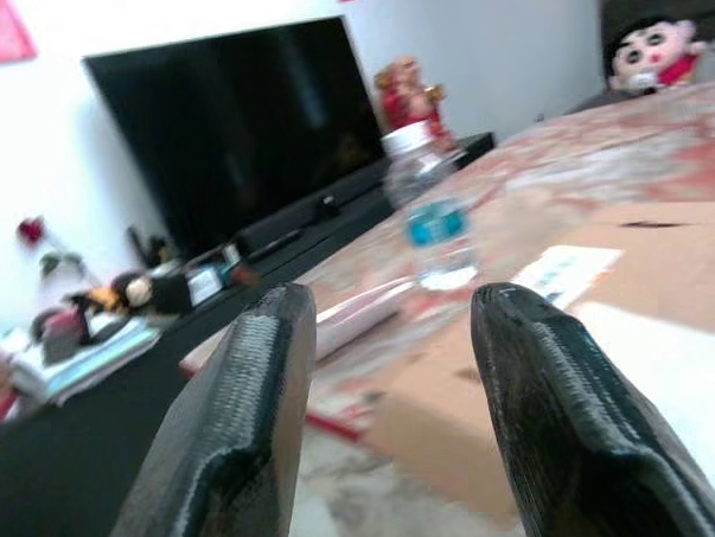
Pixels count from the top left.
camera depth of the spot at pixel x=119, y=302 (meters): 1.31
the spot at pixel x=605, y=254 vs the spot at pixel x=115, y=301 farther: spot at pixel x=115, y=301
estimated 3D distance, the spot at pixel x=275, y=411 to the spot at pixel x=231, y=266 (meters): 1.20
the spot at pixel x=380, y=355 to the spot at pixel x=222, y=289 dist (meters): 0.92
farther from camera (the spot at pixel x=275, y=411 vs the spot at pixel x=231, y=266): spot at pixel x=231, y=266
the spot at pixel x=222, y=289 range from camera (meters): 1.21
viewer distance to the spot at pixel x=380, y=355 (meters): 0.36
